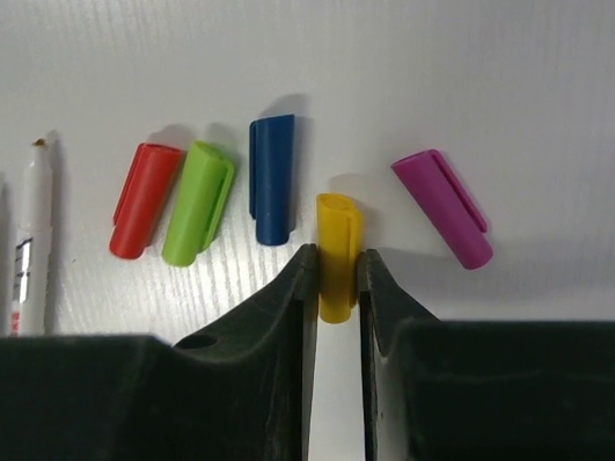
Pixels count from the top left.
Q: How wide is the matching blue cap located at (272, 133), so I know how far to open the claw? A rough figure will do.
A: 14 mm
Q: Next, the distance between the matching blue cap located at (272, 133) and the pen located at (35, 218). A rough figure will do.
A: 89 mm
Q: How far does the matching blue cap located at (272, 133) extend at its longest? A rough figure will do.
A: 40 mm
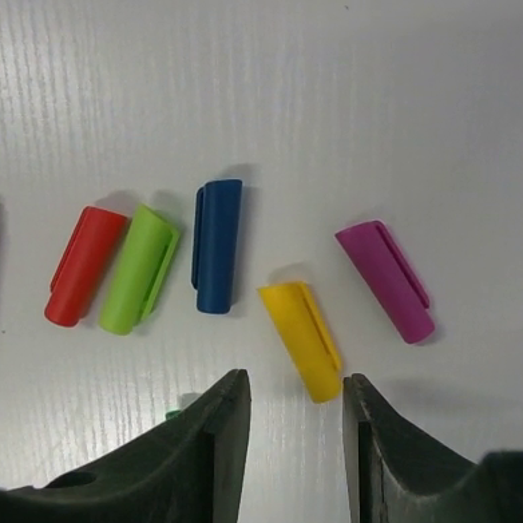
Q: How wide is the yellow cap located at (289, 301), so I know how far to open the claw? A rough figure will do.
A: 15 mm
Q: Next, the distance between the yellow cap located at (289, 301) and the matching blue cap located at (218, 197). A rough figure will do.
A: 38 mm
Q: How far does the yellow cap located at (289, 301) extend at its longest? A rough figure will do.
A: 41 mm
